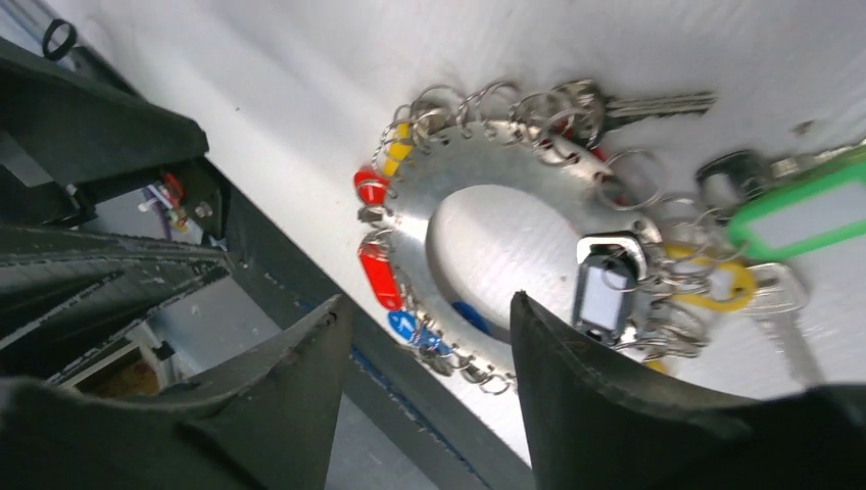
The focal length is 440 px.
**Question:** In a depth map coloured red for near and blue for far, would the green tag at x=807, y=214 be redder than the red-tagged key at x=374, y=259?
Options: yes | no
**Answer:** yes

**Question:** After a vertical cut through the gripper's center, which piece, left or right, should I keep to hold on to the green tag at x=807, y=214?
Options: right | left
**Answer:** right

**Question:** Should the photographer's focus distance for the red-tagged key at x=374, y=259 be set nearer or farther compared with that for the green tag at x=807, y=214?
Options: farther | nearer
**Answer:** farther

